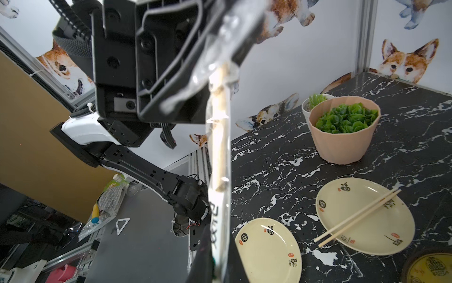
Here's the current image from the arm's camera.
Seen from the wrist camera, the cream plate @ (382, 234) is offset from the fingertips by 30.4 centimetres right.
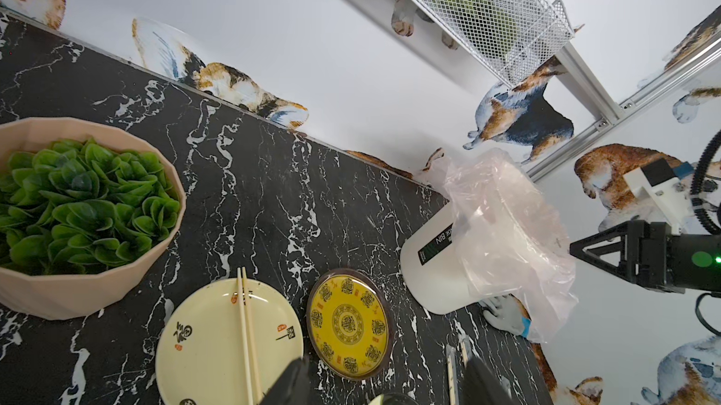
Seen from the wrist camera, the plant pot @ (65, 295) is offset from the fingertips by 23.5 centimetres left.
